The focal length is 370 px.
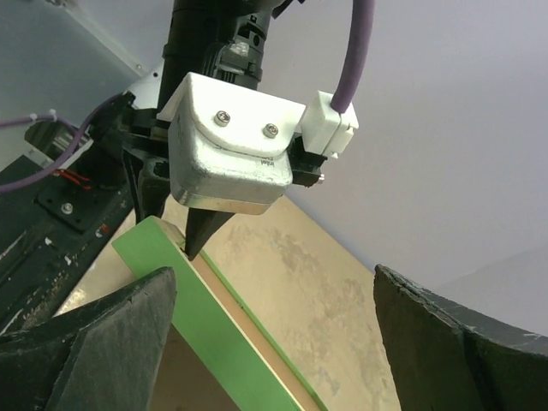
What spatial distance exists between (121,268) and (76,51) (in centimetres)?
39.1

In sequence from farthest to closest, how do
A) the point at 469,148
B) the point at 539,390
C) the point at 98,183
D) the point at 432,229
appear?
the point at 432,229 > the point at 469,148 > the point at 98,183 > the point at 539,390

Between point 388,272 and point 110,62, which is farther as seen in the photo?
point 110,62

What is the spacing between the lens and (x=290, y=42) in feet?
2.151

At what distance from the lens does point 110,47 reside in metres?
0.691

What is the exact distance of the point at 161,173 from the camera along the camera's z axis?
0.179 m

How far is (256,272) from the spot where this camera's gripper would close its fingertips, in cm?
51.8

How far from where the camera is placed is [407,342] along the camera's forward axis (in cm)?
10.6

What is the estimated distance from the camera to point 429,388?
91mm

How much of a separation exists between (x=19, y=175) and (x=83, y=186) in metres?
0.073

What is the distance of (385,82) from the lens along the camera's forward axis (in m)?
0.669

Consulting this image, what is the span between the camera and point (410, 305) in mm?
104

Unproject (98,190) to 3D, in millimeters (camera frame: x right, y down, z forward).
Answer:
(-242, -20, 511)

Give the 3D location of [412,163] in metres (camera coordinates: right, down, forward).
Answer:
(0.283, -0.087, 0.759)

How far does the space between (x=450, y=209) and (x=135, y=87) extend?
680 mm

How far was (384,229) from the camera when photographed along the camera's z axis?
0.878 meters

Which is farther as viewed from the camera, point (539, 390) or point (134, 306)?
point (134, 306)

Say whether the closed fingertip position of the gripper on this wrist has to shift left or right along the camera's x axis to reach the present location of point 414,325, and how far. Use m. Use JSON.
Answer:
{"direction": "right", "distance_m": 0.039}

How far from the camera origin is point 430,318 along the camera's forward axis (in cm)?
9.1

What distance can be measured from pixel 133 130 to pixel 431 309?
21.0cm

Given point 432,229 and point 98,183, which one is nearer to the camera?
point 98,183

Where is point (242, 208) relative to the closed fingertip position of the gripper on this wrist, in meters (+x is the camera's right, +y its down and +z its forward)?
(-0.012, -0.027, 0.002)

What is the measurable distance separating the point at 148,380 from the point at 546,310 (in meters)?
0.852

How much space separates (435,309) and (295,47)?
643mm

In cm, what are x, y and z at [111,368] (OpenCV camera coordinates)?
(-4.0, 4.0, 9.0)

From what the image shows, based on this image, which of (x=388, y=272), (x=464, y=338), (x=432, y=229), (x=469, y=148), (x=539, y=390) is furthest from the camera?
(x=432, y=229)

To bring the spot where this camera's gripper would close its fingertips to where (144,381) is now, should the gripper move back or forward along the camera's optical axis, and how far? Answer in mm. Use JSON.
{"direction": "back", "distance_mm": 36}
